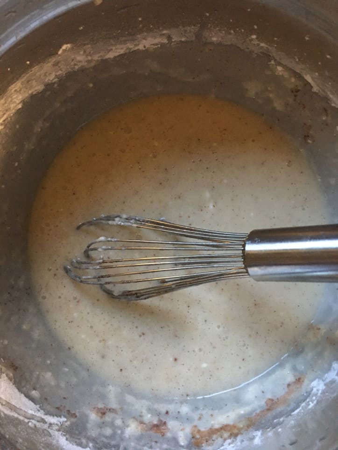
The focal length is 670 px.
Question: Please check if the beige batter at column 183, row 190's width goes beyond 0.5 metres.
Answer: No.

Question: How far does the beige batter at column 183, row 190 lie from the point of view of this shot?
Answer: It's roughly 47.0 centimetres from the lens.

